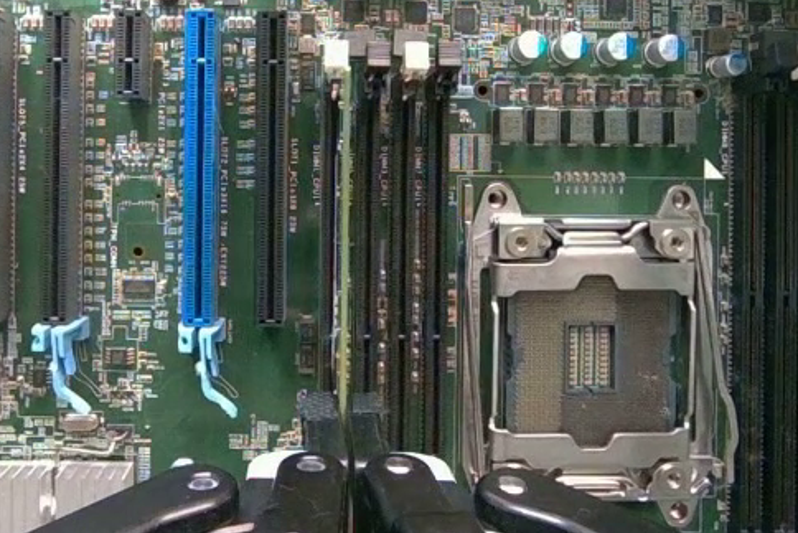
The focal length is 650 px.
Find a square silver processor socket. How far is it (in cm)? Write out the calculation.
Location: (591, 345)
Edges: (469, 350), (715, 357)
Apparent size = √((715 − 469)² + (357 − 350)²) = 246 px
Real size ≈ 7.4 cm
Depth = focal length × real size / apparent size = 650 × 7.4 / 246 = 19.6 cm
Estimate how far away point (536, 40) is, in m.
0.187
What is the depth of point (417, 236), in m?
0.192
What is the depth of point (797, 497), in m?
0.192
